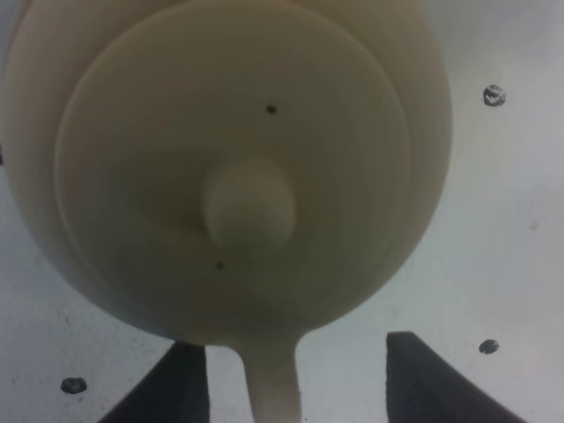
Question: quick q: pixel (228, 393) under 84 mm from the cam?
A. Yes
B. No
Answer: B. No

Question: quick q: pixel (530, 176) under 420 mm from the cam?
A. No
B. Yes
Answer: B. Yes

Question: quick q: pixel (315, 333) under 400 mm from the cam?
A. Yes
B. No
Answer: A. Yes

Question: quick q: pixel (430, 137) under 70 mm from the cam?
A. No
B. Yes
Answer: A. No

